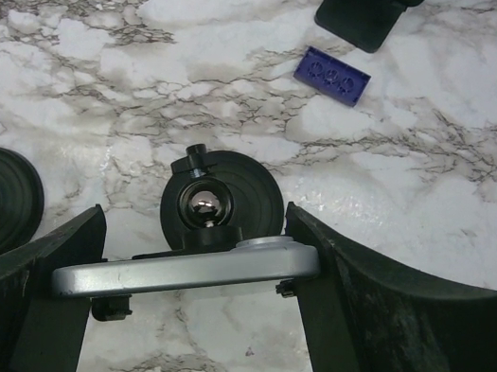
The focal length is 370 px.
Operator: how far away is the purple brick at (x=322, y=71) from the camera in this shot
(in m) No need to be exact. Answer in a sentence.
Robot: Looking through the camera, the purple brick at (x=322, y=71) is about 0.35m away.
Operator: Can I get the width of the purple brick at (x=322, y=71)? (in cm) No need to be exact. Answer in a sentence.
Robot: From the image, the width of the purple brick at (x=322, y=71) is estimated at 4cm.
